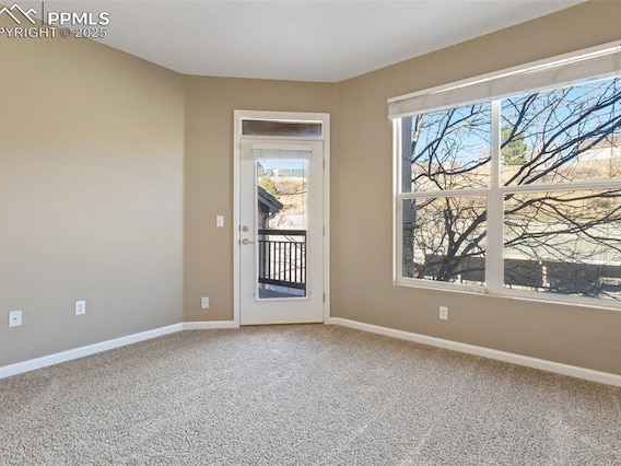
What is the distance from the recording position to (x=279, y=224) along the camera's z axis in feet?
12.5

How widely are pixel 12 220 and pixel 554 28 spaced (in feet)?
13.4

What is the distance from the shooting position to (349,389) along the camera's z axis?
2.31m

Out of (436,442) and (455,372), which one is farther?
(455,372)

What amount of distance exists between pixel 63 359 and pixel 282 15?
3080 millimetres

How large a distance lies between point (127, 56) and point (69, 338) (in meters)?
2.43

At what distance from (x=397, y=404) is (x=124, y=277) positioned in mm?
2516

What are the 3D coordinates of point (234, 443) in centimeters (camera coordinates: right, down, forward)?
(-37, 102, 176)

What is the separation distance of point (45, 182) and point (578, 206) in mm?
3900

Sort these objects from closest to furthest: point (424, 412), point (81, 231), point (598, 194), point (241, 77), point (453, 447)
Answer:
1. point (453, 447)
2. point (424, 412)
3. point (598, 194)
4. point (81, 231)
5. point (241, 77)

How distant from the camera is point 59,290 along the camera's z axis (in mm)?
2846

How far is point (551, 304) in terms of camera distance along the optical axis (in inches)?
101

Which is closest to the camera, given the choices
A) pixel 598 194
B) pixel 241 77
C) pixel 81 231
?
pixel 598 194

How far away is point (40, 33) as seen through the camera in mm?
2718

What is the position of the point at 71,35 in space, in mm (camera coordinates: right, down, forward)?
(-1860, -1541, 2878)

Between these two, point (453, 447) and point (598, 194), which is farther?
point (598, 194)

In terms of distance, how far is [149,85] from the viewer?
3407 millimetres

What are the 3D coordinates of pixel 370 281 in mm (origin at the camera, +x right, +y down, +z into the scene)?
(605, 490, 3614)

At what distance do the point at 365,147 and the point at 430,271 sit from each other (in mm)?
1385

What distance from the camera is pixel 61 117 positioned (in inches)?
112

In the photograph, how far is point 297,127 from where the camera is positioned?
3798mm

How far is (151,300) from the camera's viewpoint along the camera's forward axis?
11.3 ft

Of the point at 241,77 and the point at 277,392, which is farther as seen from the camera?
the point at 241,77
